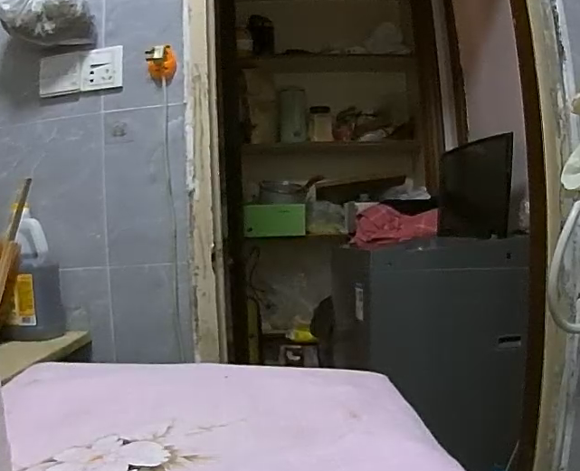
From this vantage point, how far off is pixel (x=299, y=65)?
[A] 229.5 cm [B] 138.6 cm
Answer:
[A]
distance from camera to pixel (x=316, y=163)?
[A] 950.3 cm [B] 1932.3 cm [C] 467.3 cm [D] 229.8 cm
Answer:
[D]
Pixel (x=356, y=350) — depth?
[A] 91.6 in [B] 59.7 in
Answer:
[B]
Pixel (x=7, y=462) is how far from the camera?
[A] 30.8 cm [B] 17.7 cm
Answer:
[A]
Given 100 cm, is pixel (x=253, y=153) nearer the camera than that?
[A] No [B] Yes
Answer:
[A]
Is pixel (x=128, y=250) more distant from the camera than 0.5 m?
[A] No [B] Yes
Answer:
[B]
